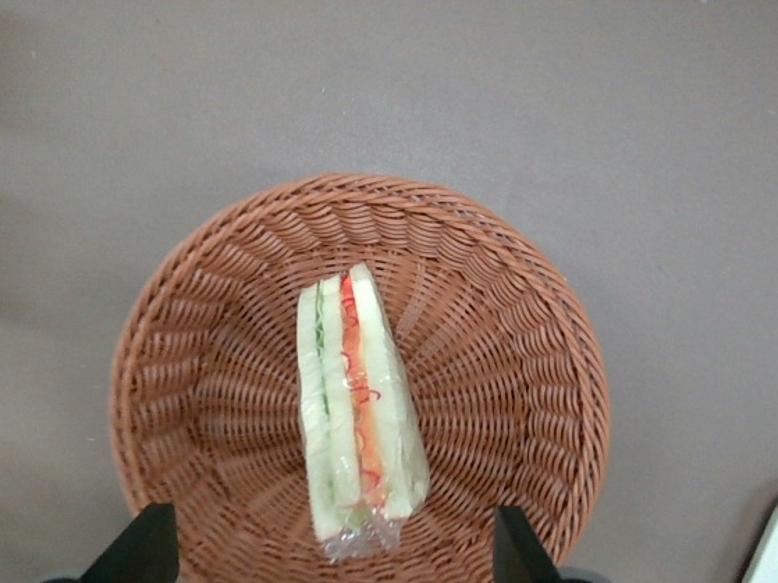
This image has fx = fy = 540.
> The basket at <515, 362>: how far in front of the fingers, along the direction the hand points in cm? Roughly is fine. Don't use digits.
nineteen centimetres
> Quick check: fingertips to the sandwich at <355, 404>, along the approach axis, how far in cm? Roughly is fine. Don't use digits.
eleven centimetres
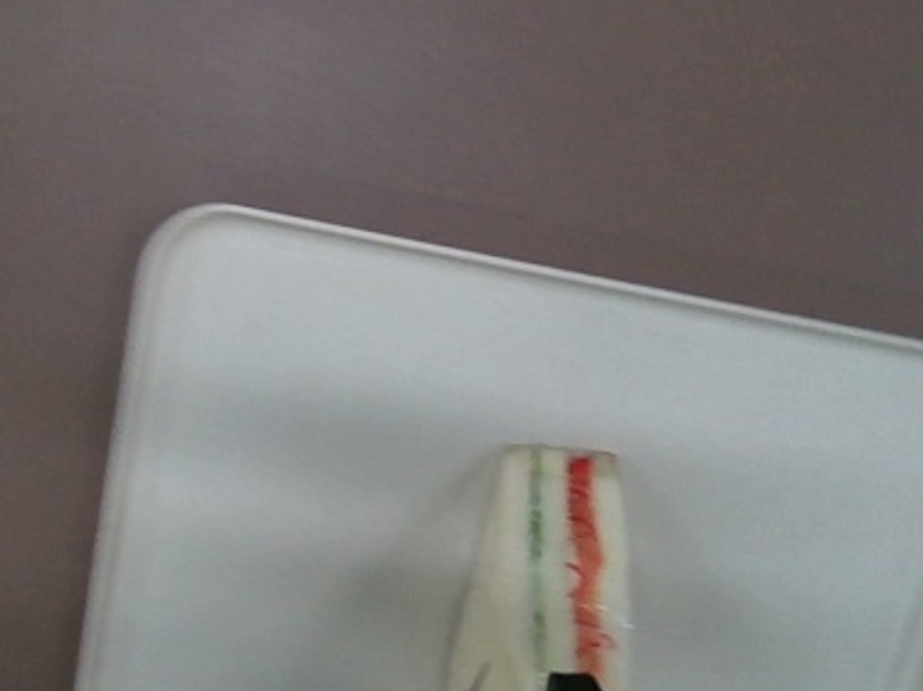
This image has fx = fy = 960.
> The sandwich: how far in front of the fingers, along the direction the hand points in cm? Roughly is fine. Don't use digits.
twenty centimetres
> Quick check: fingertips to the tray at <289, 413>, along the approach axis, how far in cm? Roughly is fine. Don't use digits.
twenty-five centimetres
